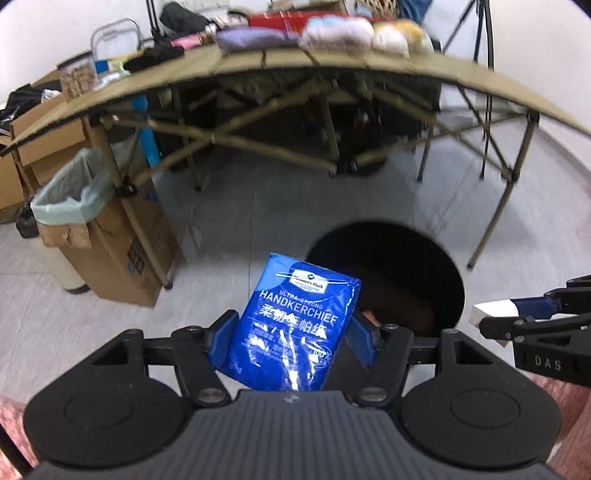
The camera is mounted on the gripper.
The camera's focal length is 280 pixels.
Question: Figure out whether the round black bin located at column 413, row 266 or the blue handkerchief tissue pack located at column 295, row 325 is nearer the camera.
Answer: the blue handkerchief tissue pack

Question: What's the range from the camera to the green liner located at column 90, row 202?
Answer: approximately 38.1 cm

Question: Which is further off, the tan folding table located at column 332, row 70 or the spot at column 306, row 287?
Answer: the tan folding table located at column 332, row 70

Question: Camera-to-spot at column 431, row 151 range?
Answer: approximately 113.2 cm

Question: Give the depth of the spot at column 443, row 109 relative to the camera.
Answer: approximately 69.1 cm

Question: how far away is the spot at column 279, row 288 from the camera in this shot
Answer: approximately 14.1 cm

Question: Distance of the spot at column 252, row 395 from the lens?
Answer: approximately 6.0 cm

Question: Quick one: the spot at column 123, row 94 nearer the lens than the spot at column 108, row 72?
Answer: yes

